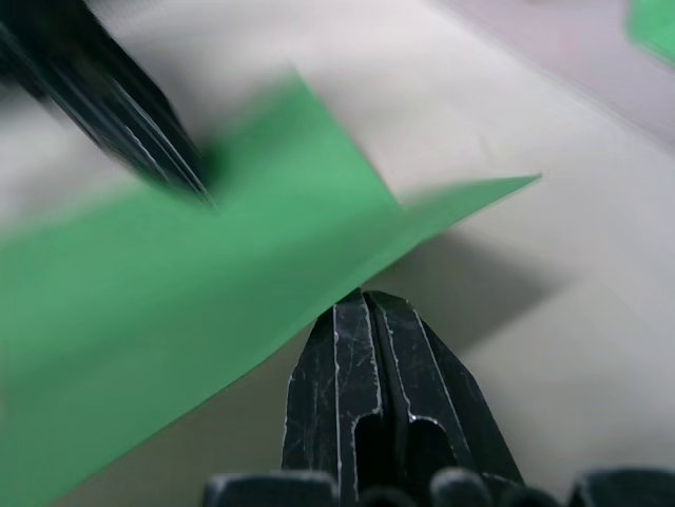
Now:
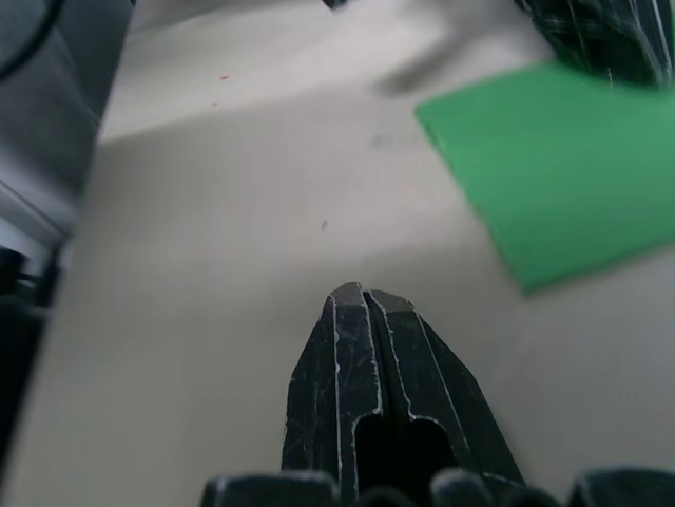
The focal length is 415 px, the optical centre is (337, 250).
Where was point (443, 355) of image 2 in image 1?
on the gripper
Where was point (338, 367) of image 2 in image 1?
on the gripper
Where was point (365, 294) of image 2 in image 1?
on the gripper
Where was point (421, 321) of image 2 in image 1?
on the gripper
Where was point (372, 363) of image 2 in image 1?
on the gripper
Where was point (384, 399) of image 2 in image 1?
on the gripper
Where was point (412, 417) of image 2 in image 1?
on the gripper
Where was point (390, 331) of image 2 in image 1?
on the gripper
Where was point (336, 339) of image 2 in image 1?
on the gripper
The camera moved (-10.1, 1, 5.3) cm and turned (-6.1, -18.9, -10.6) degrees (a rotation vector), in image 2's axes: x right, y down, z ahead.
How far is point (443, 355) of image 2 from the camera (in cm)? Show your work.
In image 1: it moves with the camera, so can't triangulate
Depth by eye ≈ 7.0 cm
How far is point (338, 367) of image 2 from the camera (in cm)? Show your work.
In image 1: it moves with the camera, so can't triangulate
Depth by eye ≈ 6.5 cm
